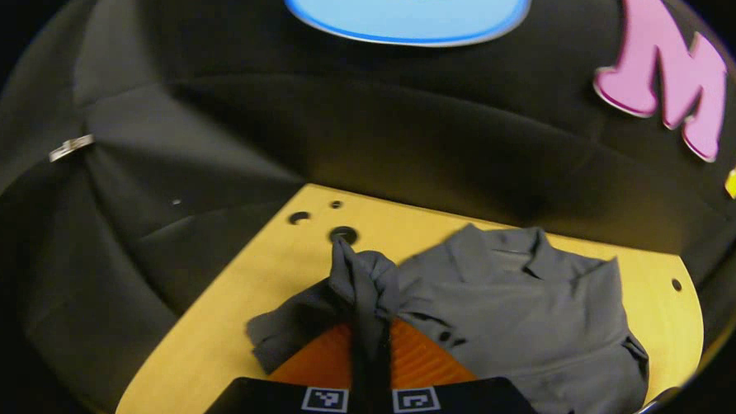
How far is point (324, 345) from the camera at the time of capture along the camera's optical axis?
0.376 feet

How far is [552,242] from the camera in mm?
423

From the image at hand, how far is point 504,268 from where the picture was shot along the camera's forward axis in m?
0.363

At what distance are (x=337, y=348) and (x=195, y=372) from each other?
0.255m

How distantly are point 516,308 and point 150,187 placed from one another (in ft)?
2.411

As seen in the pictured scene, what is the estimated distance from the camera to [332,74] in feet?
1.031

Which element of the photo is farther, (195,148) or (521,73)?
(195,148)

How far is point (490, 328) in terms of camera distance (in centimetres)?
27.9

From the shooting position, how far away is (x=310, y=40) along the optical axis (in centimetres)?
27.9

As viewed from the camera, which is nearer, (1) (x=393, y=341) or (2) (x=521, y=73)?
(1) (x=393, y=341)

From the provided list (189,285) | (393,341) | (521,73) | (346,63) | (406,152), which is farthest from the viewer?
(189,285)

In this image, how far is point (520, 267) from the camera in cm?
36.5

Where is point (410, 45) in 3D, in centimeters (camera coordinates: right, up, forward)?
(4.9, 21.2, 25.0)

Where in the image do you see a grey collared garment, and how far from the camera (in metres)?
(530, 312), 0.291 metres

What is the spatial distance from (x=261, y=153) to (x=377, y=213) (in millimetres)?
271

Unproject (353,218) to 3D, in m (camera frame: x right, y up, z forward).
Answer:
(-0.026, -0.025, 0.480)

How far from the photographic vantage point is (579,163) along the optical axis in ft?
0.950

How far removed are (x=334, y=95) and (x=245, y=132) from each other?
0.218 meters

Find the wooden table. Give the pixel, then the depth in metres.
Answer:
[233, 312], 0.293 metres
